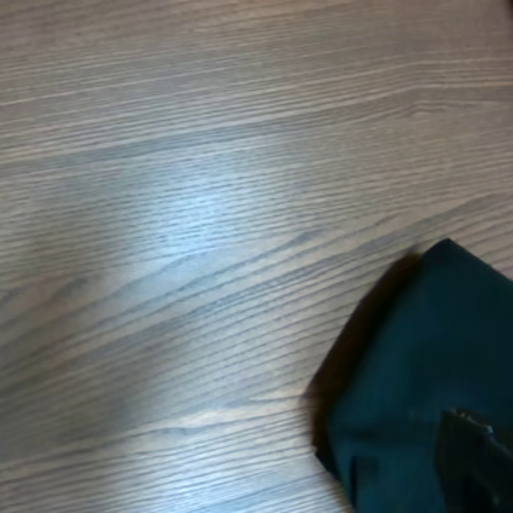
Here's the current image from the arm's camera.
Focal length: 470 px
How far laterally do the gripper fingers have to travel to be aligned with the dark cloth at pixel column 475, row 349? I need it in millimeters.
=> right: 187
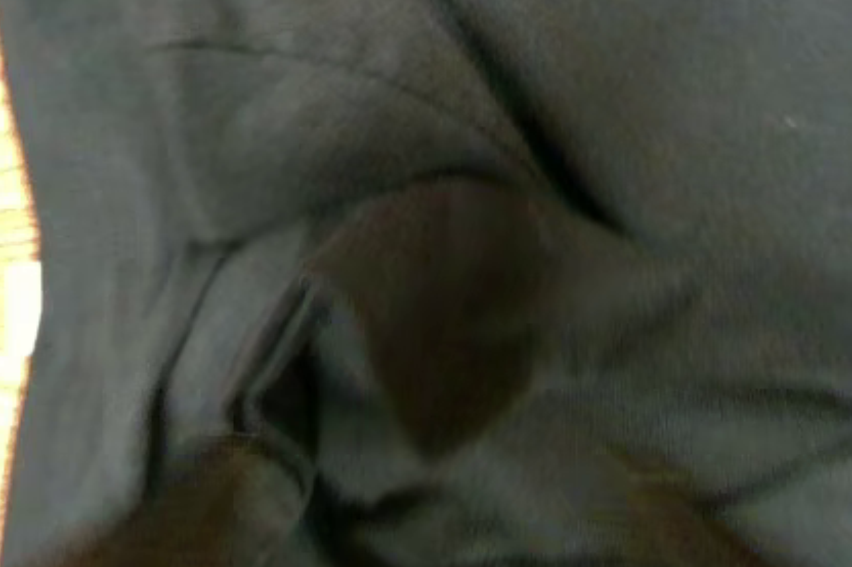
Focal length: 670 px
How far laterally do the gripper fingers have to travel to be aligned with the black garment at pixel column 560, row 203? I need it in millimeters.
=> right: 29
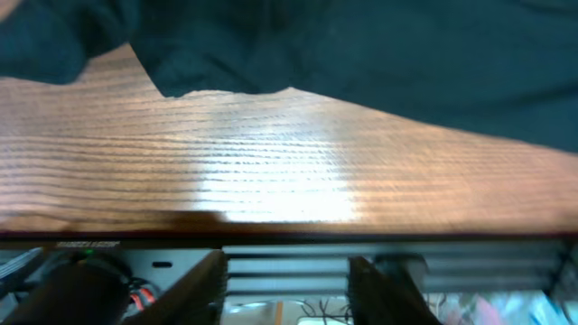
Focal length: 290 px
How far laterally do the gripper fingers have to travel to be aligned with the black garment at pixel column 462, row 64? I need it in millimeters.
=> right: 125
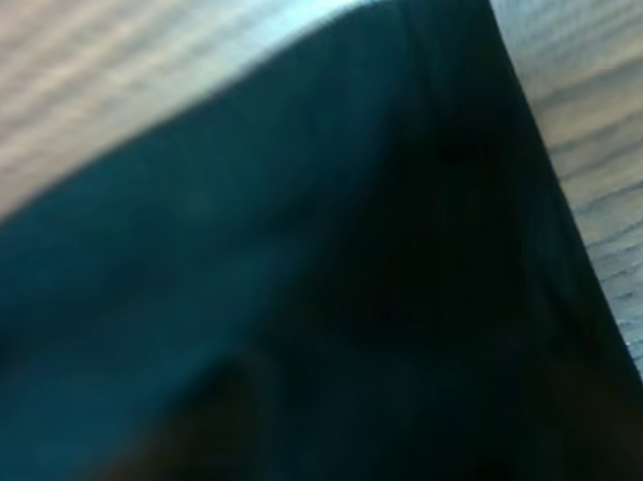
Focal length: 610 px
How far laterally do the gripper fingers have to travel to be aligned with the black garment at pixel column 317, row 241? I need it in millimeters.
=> left: 21
